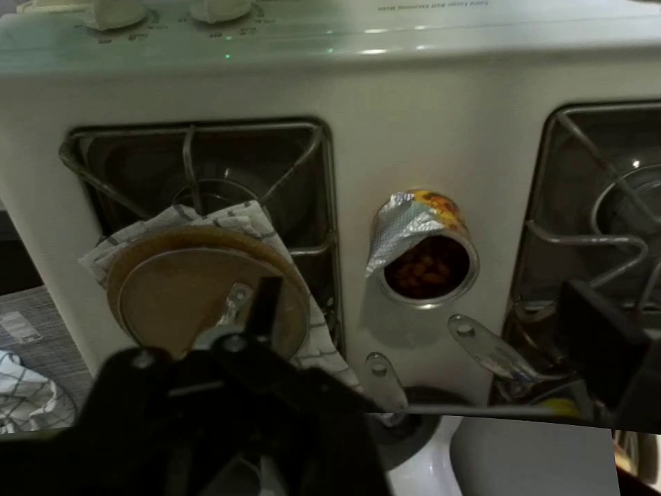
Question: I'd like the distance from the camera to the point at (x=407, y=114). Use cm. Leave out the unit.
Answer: 39.3

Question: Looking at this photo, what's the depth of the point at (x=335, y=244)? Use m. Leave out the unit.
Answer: 0.467

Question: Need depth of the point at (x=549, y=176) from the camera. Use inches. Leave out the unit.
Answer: 16.7

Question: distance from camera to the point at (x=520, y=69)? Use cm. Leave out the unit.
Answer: 37.1

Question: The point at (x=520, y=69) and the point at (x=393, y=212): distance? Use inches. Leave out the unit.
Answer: 5.6

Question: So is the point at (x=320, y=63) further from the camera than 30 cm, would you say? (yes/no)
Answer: yes

